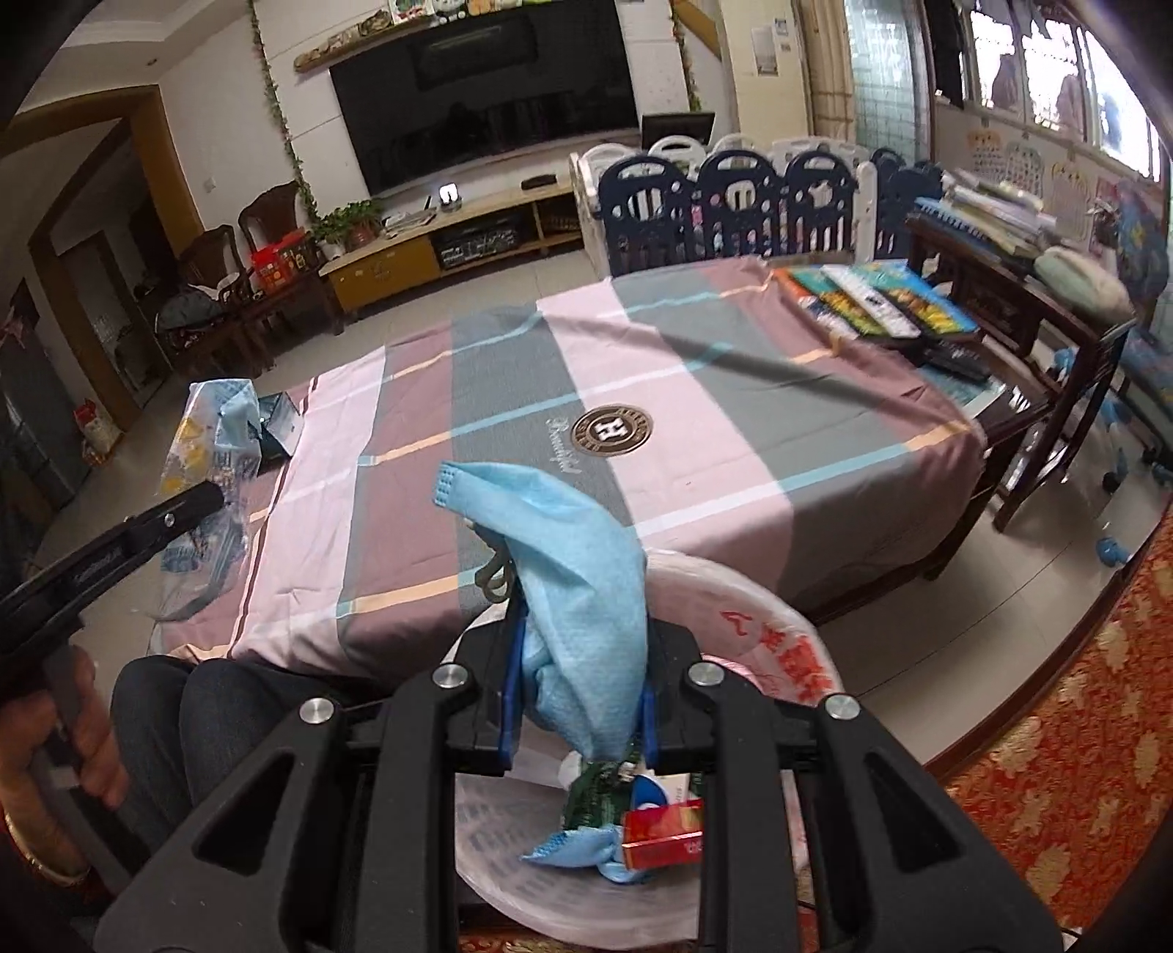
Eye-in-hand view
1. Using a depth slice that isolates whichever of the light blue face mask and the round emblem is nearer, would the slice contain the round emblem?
No
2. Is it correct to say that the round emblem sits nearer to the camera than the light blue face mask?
No
